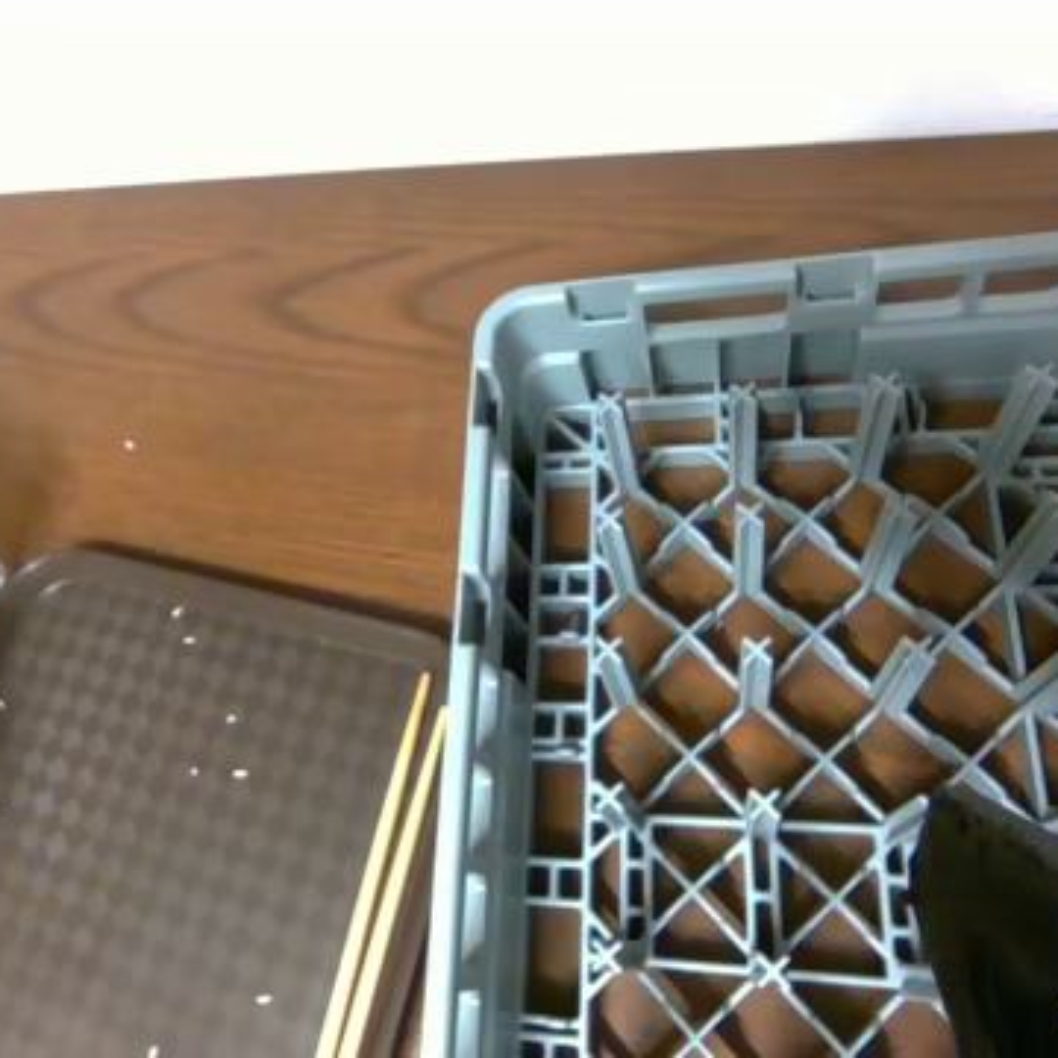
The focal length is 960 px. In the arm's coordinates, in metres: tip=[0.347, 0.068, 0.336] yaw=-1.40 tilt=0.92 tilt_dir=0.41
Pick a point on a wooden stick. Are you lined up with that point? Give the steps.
Wooden stick: pixel (421, 695)
Going straight down, the gripper lands at: (671, 961)
Offset right in the picture ≈ -0.107 m
Offset up in the picture ≈ 0.118 m
Picture right, in the arm's axes = (cos(yaw), sin(yaw)) = (cos(-1.40), sin(-1.40)) = (0.170, -0.985)
Picture up, in the arm's axes = (-sin(yaw), cos(yaw)) = (0.985, 0.170)
Move = offset right * picture right + offset up * picture up = -0.107 * (0.170, -0.985) + 0.118 * (0.985, 0.170) = (0.098, 0.125) m
Target = tip + move = (0.347, 0.068) + (0.098, 0.125) = (0.445, 0.193) m
Distance to move = sqrt(0.098^2 + 0.125^2) = 0.159 m
Lined up (within 0.02 m)? 0.159 >= 0.02, so no
